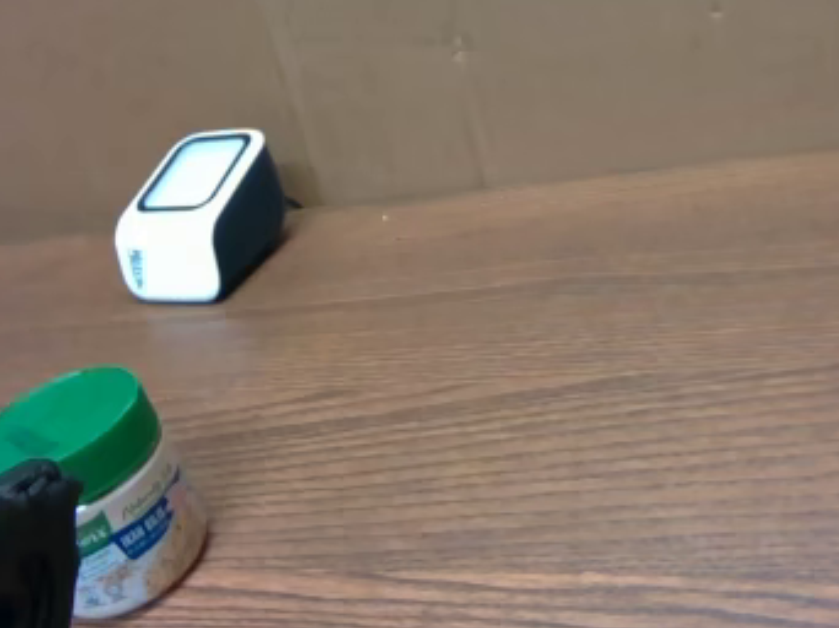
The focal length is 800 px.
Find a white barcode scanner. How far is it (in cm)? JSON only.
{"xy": [197, 231], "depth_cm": 55.2}
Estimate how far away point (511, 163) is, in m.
0.652
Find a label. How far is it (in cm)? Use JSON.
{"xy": [138, 526], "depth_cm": 31.8}
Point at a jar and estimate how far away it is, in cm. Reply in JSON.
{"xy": [84, 423], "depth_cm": 31.3}
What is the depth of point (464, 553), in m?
0.325
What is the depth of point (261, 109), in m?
0.675
